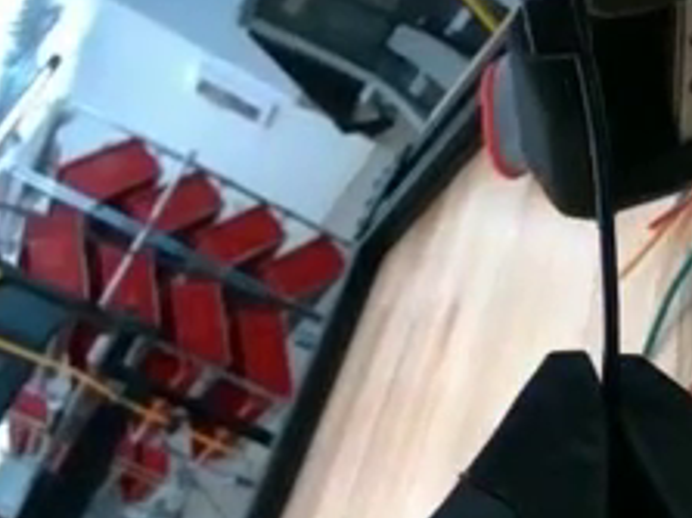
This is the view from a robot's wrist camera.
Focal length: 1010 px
<question>Give the depth of point [51, 507] relative to the camera.
(A) 10 feet
(B) 3 feet
(C) 2 feet
(D) 6 feet</question>
<answer>(A)</answer>
<question>Estimate how far from the lens point [172, 265] is.
(A) 11 feet
(B) 23 feet
(C) 49 feet
(D) 5 feet</question>
<answer>(A)</answer>
<question>Is point [647, 386] nearer to the camera than point [256, 94], or the other way round?
(A) point [256, 94]
(B) point [647, 386]</question>
<answer>(B)</answer>
<question>How far off is point [116, 221] from point [218, 234], in feet? A rough figure will do.</question>
<answer>1 foot</answer>
